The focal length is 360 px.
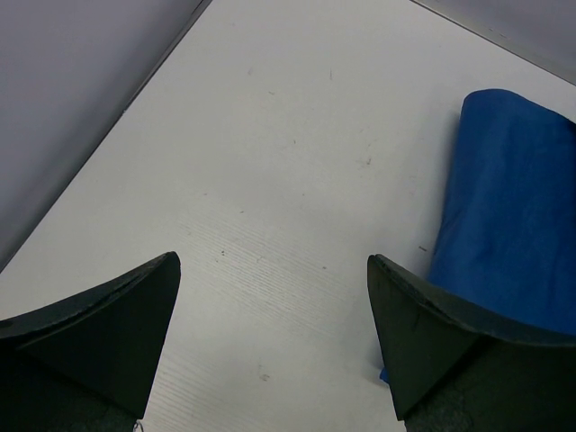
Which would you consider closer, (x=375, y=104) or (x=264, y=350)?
(x=264, y=350)

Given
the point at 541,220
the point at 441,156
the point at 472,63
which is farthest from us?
the point at 472,63

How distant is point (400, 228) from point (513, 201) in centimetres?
11.9

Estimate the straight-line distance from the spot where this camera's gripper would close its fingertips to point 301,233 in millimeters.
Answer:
255

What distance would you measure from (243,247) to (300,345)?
119 mm

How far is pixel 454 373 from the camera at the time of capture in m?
0.073

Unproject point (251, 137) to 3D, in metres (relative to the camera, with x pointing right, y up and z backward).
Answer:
(-0.042, 0.100, -0.430)

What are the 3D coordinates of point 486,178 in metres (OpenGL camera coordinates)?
(0.210, 0.043, -0.368)

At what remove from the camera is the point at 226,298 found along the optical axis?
1.222ft

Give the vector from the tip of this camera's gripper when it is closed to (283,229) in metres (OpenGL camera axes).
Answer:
(0.001, 0.006, -0.252)

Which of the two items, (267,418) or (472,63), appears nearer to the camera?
(267,418)

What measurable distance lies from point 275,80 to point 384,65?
156mm

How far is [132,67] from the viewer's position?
44.3 centimetres

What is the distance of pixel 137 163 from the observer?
40.4 centimetres

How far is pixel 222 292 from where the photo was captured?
1.227ft

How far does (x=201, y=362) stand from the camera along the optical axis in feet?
1.155

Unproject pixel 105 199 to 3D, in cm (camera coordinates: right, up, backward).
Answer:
(-19.9, 2.3, -38.7)

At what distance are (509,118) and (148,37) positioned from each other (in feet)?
1.458

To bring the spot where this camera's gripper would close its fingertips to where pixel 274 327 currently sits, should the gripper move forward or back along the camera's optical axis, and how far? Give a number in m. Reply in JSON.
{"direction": "forward", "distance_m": 0.221}

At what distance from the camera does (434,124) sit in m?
0.469

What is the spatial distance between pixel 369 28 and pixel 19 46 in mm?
422

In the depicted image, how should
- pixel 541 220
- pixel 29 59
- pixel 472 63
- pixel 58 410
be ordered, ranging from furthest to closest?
pixel 472 63
pixel 541 220
pixel 29 59
pixel 58 410

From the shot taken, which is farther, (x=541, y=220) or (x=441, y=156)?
(x=441, y=156)

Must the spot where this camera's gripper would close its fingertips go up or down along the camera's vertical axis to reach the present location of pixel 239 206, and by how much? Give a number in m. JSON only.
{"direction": "up", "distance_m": 0.032}

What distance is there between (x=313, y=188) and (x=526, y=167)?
237 millimetres

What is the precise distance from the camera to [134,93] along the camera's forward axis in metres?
0.455

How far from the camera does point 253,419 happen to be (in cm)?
34.3
